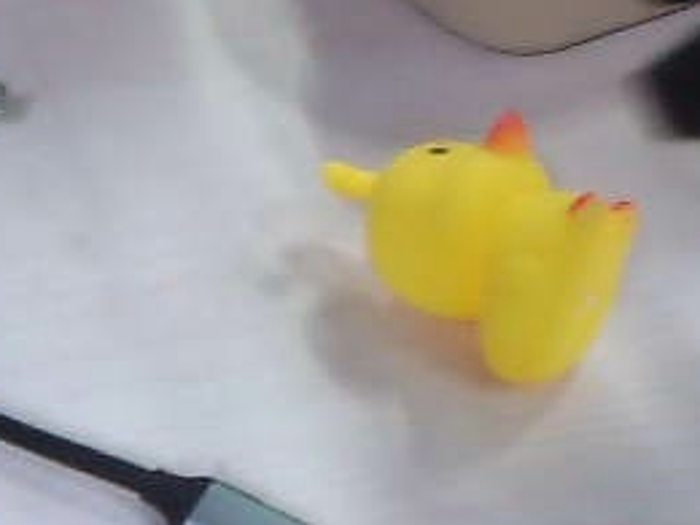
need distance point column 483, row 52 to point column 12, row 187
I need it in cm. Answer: Somewhere around 12 cm.
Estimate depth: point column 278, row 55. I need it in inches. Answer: It's 12 in away.
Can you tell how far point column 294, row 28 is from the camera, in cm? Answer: I'd say 31 cm.
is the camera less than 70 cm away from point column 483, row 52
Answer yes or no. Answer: yes
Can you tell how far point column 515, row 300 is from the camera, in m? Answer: About 0.21 m from the camera.
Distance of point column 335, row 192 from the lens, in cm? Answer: I'd say 25 cm.
